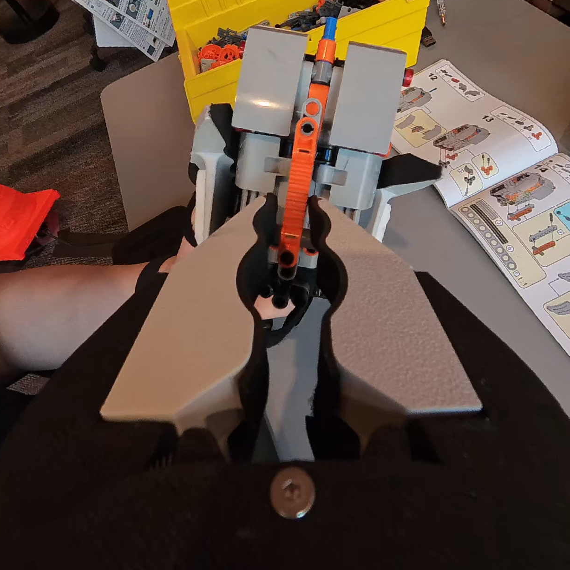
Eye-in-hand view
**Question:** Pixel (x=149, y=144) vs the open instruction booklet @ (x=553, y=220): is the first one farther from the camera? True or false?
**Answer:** True.

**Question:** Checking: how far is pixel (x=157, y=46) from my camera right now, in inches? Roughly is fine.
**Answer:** 53

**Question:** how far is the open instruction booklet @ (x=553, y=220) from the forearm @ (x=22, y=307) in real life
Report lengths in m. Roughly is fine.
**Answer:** 0.47

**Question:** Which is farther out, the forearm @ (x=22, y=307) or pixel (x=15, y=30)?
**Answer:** pixel (x=15, y=30)

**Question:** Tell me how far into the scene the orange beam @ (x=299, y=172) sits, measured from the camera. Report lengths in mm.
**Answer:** 143

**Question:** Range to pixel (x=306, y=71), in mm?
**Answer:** 144

